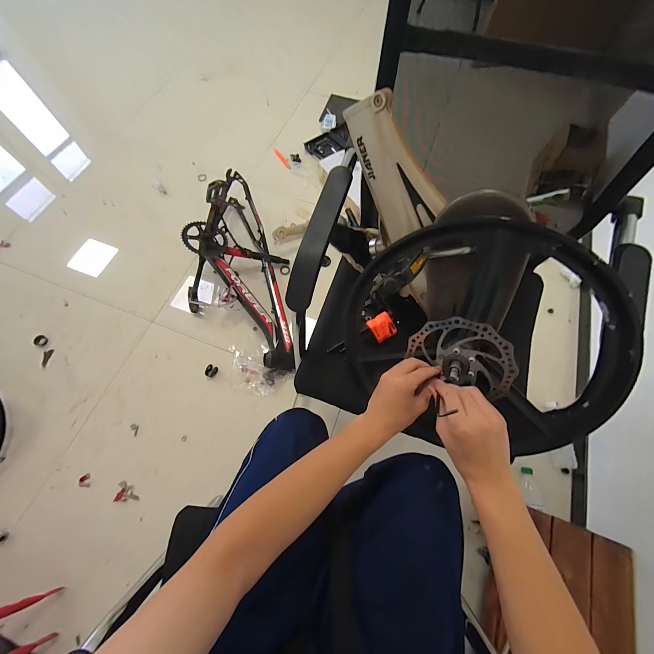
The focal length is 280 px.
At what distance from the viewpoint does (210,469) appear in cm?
93.2

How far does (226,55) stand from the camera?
1.757m

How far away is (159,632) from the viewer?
8.48 inches

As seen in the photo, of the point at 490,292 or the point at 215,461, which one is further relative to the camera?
the point at 215,461

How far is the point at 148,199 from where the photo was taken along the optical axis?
4.561 feet

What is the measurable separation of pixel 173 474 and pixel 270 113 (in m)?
1.853

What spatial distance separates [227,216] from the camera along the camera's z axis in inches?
52.31

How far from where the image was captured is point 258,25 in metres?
1.858

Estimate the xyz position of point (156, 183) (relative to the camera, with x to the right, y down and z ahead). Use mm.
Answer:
(-837, -704, 1381)

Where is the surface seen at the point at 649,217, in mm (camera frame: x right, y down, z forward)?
(956, -323, 833)

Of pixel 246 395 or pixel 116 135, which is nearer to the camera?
pixel 246 395

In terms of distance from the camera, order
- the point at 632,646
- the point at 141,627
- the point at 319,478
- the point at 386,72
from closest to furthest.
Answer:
the point at 141,627, the point at 319,478, the point at 386,72, the point at 632,646

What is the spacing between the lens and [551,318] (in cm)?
114.1

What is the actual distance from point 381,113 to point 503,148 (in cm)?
161.9

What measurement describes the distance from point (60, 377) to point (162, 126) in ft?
4.293

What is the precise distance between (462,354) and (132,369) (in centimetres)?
113.5

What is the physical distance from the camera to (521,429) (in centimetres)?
46.6

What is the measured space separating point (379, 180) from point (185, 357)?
0.928 meters

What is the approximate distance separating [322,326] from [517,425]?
0.417 m

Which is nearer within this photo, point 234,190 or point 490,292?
point 490,292

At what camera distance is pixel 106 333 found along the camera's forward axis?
43.73 inches

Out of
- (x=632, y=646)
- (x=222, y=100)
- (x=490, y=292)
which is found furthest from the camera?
(x=222, y=100)

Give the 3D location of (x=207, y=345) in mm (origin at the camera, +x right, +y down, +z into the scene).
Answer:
(-456, 70, 1073)
